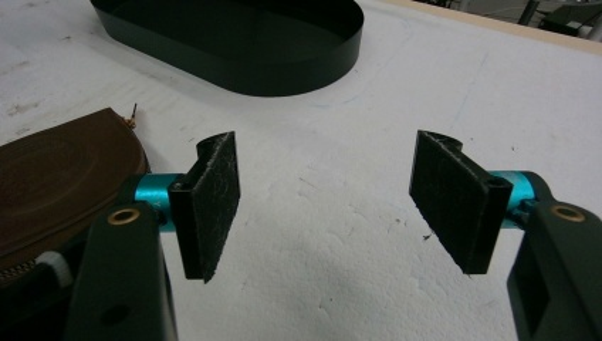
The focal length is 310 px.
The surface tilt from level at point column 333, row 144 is 0 degrees.
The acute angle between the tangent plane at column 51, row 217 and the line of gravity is 88 degrees.
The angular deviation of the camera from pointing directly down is 40 degrees.
